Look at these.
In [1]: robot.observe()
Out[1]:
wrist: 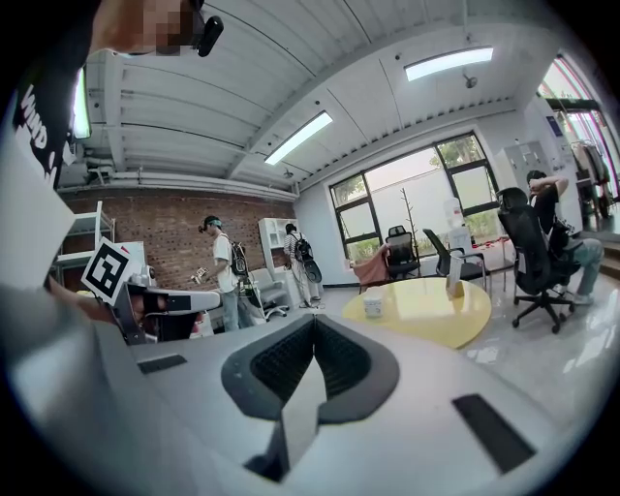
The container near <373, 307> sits 49 cm from the camera.
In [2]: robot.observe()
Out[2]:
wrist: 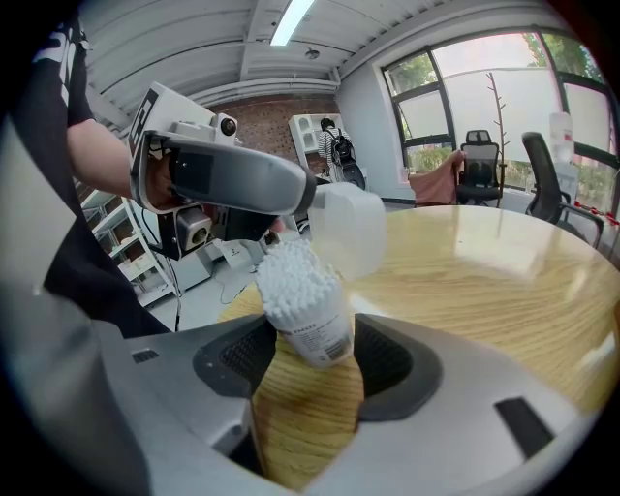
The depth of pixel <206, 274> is 178 cm.
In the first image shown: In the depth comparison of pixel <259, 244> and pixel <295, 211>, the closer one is pixel <259, 244>.
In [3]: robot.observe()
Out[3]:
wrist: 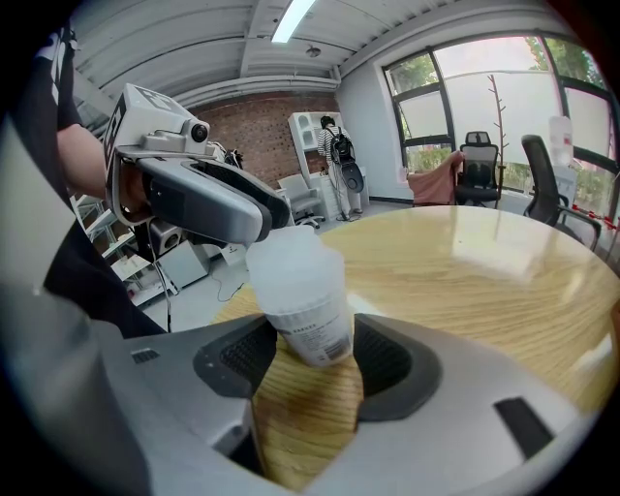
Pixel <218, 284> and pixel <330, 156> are 234 cm apart.
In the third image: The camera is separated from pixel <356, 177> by 200 cm.
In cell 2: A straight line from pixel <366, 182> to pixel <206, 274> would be 341 cm long.
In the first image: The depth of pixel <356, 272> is 257 cm.
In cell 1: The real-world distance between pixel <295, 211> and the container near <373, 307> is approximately 401 cm.
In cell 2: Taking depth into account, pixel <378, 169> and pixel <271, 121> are 226 cm apart.
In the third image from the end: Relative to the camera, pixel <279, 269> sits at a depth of 305 cm.
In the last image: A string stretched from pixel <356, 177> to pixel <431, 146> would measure 150 cm.
